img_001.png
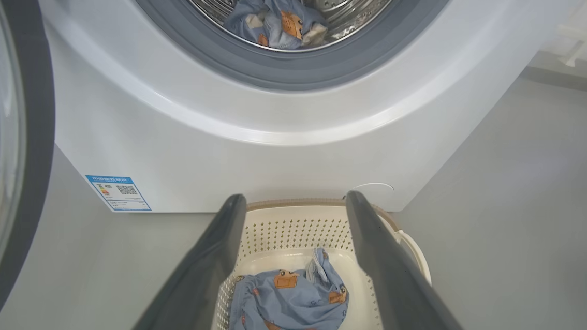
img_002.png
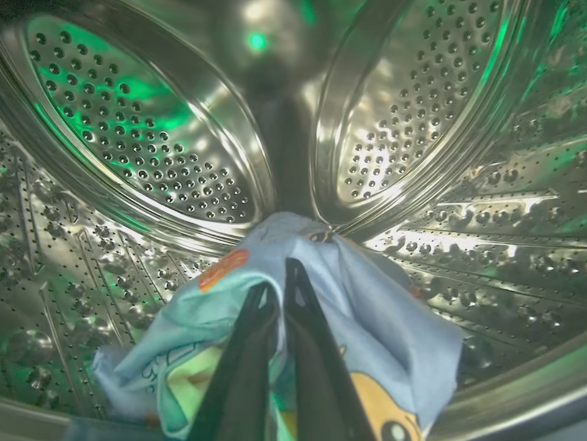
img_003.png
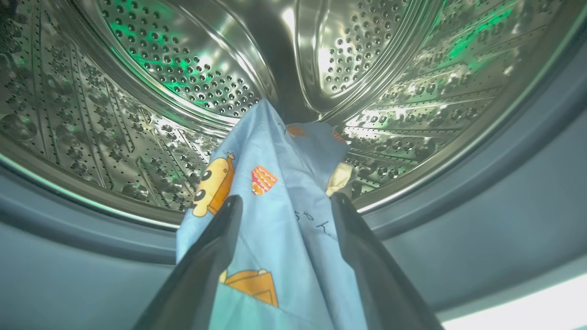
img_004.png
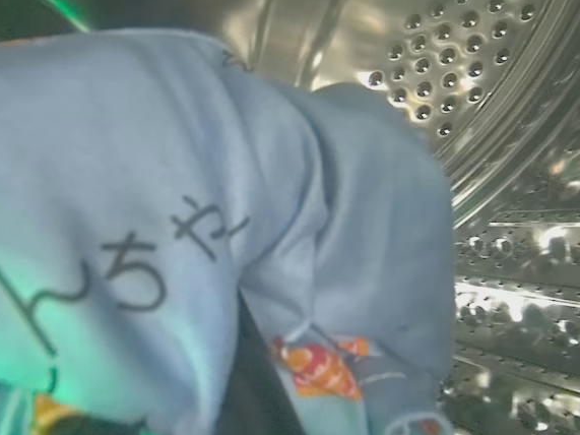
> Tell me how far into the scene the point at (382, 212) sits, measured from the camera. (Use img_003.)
The range from the camera to the point at (382, 212) is 16.7 cm.
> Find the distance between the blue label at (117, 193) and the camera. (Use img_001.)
The picture puts the blue label at (117, 193) at a depth of 41.4 cm.
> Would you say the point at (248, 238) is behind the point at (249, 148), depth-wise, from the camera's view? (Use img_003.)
no
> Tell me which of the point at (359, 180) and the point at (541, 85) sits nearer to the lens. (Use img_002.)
Of the two, the point at (359, 180) and the point at (541, 85), the one nearest the camera is the point at (541, 85).
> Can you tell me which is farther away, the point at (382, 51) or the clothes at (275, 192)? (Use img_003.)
Checking the point at (382, 51) against the clothes at (275, 192), the farther from the camera turns out to be the point at (382, 51).
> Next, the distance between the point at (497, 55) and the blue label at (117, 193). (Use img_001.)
The direct distance between the point at (497, 55) and the blue label at (117, 193) works out to 56.0 cm.
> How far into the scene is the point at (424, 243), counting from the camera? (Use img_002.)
Seen from the camera, the point at (424, 243) lies at a depth of 33.8 cm.
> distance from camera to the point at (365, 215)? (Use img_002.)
The camera is separated from the point at (365, 215) by 38.6 cm.
